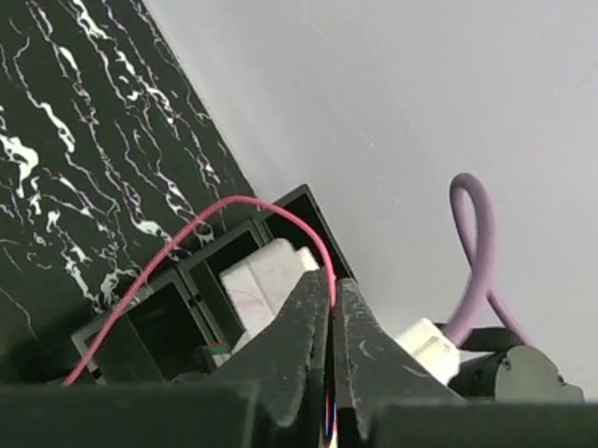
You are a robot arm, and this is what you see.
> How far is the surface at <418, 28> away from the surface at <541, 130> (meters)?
roughly 0.176 m
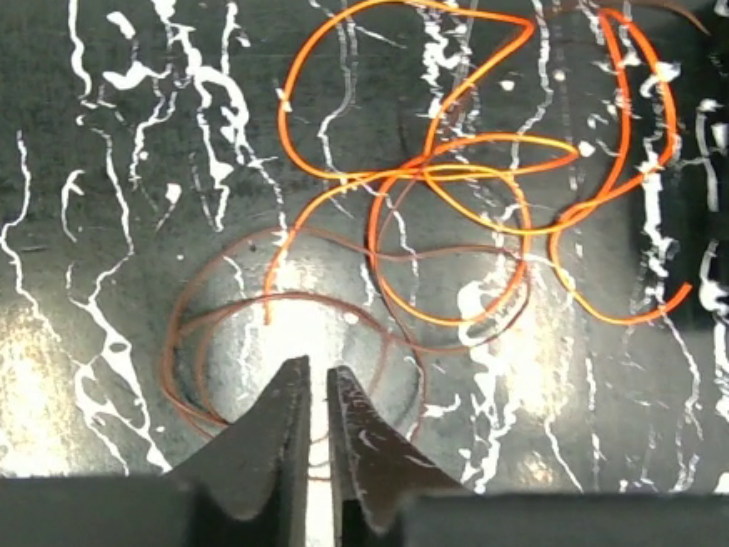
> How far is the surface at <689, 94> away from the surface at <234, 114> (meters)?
roughly 0.221 m
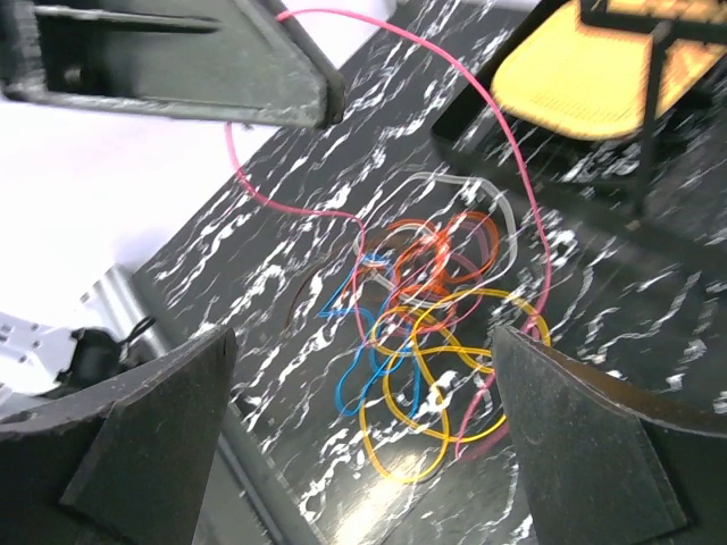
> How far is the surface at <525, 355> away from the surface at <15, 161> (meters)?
roughly 0.766 m
